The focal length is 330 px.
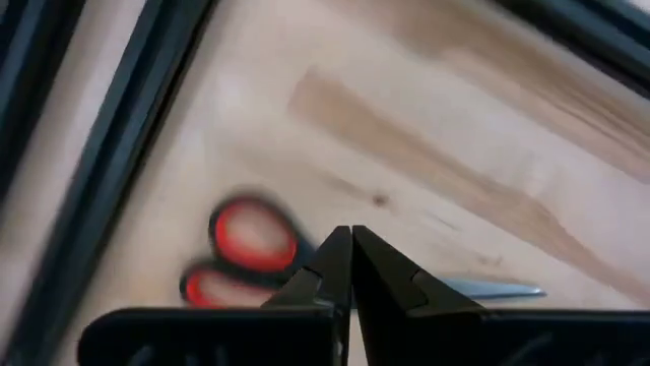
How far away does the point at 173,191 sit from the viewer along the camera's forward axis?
16.6 centimetres

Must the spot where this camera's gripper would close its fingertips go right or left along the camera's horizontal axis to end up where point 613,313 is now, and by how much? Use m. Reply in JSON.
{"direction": "right", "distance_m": 0.021}

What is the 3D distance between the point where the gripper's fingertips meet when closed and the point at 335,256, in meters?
0.031

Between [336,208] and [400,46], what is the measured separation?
8.6cm

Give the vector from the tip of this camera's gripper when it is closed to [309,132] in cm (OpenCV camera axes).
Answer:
(-1.9, -4.5, 5.4)

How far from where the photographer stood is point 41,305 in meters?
0.161

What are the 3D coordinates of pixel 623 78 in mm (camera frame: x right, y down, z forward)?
(144, -52, 158)

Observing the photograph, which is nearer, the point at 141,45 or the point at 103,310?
the point at 141,45

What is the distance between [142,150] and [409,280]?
14.1 cm

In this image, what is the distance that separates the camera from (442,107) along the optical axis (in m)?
0.163

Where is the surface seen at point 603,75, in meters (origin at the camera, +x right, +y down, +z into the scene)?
(0.138, -0.055, 0.163)

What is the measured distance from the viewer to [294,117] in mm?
162

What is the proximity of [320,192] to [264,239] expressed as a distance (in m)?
0.038

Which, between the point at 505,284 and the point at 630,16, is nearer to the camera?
the point at 630,16

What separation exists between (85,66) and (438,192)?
0.598ft

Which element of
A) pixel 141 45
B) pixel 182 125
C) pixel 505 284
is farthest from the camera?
pixel 505 284

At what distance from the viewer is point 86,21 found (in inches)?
5.89

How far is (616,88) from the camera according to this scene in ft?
0.537

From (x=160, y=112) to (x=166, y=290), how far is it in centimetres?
9.3

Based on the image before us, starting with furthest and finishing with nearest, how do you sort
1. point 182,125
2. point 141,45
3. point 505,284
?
1. point 505,284
2. point 182,125
3. point 141,45

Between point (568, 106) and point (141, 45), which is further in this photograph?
point (568, 106)

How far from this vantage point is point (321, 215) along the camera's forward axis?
0.560ft

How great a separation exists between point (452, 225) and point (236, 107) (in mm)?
126

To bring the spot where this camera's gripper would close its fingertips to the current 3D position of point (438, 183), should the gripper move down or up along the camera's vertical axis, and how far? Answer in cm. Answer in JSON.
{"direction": "up", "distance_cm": 2.0}

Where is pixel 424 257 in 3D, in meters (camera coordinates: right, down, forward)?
(0.052, 0.039, 0.177)

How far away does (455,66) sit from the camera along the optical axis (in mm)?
160

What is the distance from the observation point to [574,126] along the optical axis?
0.549ft
